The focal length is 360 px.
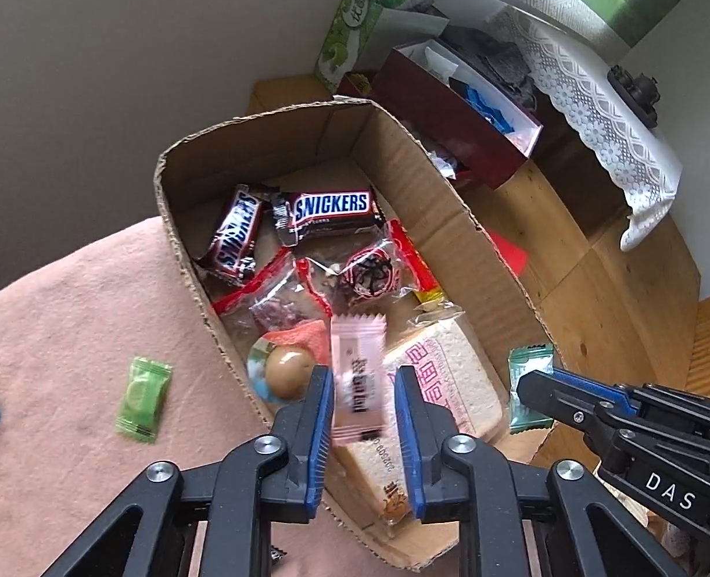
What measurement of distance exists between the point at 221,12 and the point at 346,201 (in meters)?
0.515

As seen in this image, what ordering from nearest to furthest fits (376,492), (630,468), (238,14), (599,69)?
(630,468)
(376,492)
(238,14)
(599,69)

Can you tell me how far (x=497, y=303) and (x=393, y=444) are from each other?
12.7 cm

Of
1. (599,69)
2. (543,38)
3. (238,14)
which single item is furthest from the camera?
(599,69)

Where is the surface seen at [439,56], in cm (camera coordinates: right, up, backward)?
(16.4, 45.7, -58.3)

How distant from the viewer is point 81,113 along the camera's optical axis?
0.440m

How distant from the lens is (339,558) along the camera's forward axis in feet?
0.580

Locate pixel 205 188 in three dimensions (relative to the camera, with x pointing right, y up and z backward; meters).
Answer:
(-0.102, 0.067, -0.221)

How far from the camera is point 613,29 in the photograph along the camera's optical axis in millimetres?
966

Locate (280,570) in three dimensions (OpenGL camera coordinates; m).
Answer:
(-0.046, -0.170, -0.163)

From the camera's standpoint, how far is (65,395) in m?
0.156

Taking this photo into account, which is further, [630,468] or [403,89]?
[403,89]

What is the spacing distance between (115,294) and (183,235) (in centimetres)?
6.1

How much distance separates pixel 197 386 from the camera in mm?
192

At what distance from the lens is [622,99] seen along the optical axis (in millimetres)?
761

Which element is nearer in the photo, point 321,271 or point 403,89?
point 321,271

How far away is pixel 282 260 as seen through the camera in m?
0.203

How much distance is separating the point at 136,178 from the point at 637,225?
4.111ft

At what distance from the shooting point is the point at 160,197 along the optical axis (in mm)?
161

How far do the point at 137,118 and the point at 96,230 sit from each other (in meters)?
0.355

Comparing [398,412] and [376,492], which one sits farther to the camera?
[376,492]

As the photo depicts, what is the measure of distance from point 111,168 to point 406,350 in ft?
2.476

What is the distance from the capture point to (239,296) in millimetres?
198
